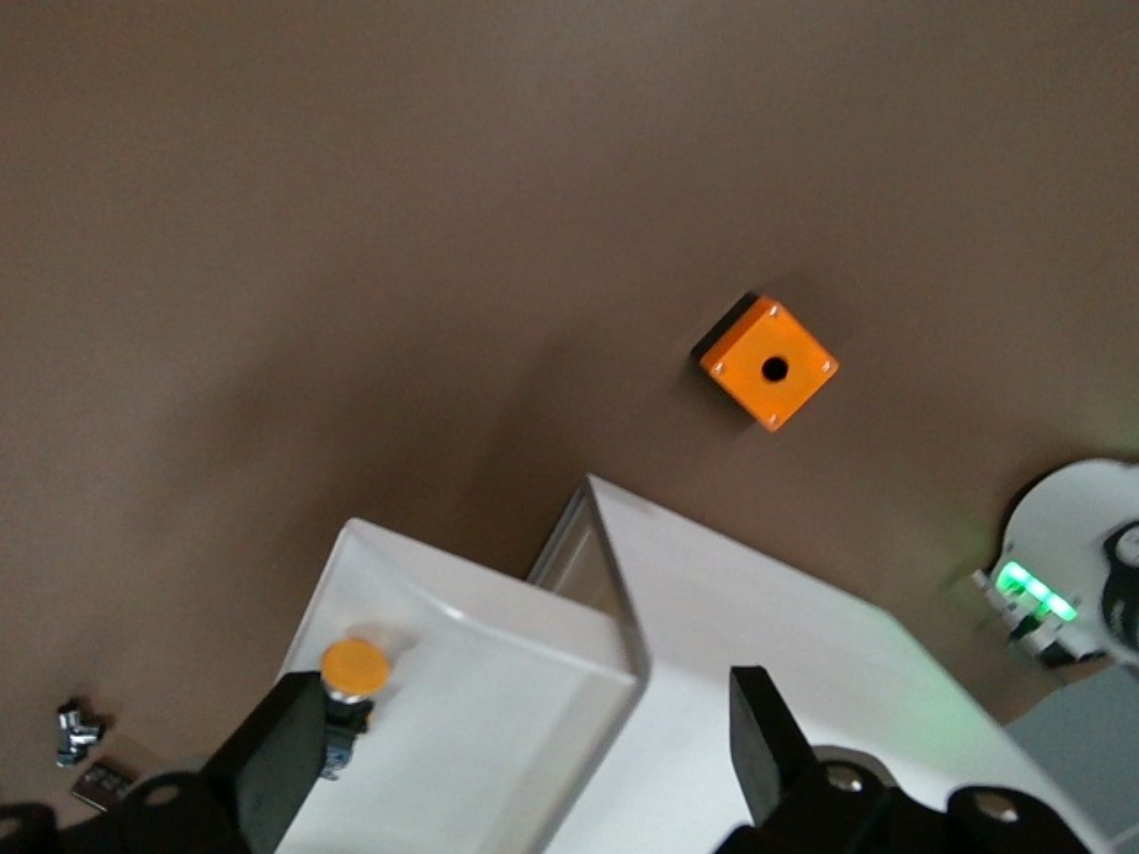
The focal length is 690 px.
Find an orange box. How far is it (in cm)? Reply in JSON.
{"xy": [766, 360], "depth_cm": 55.2}
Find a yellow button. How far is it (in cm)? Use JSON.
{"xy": [353, 668], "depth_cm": 34.2}
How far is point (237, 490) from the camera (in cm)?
60.9
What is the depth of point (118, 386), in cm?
56.7
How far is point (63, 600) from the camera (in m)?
0.634
